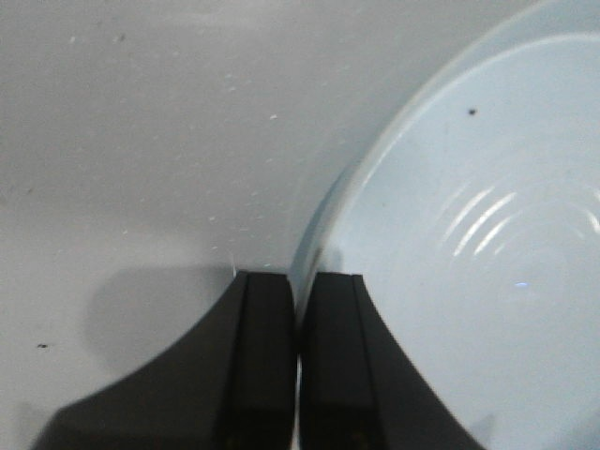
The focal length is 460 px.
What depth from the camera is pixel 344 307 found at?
10.1 centimetres

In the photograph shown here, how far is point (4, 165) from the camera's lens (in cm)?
13.1

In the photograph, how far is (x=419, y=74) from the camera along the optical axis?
0.144m

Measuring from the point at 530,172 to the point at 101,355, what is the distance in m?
0.153

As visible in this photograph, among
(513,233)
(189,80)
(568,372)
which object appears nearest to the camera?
(189,80)

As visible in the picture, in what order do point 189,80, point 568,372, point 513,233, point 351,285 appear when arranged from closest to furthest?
point 351,285 < point 189,80 < point 513,233 < point 568,372

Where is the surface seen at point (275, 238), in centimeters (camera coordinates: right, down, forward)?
(-0.9, 1.1, 15.3)

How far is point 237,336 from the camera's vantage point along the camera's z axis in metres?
0.088

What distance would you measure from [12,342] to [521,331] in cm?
17.2

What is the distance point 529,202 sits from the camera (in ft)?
0.502

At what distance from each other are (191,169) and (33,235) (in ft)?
0.166

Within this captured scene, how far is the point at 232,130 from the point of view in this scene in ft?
0.458

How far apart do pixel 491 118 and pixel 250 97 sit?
7.4 centimetres

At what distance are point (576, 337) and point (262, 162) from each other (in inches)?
5.30

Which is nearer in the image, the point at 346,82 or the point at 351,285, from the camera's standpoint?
the point at 351,285

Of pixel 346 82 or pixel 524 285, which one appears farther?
pixel 524 285

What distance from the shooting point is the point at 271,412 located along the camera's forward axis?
72 millimetres

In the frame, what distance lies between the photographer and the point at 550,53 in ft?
0.459

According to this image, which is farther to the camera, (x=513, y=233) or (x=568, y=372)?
(x=568, y=372)

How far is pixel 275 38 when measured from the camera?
0.133m

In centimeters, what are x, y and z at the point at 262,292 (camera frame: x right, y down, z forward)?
(-0.9, 2.0, 10.6)

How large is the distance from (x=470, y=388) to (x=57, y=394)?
14.4cm

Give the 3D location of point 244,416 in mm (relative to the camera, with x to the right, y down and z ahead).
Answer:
(-9, 33, 72)
